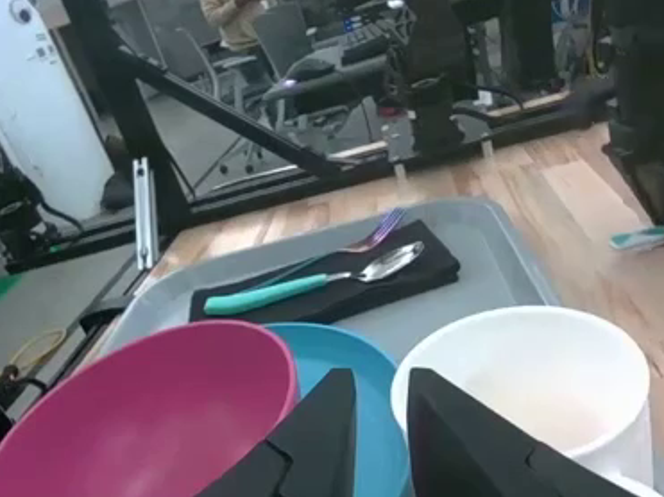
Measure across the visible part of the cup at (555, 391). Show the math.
Physical span ≈ 8.7 cm
Endpoints: (409, 353), (650, 416)
Span in the image = √((650 - 409)² + (416 - 353)²) = 249 px
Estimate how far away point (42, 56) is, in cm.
340.9
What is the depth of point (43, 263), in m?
0.81
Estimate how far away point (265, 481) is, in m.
0.06
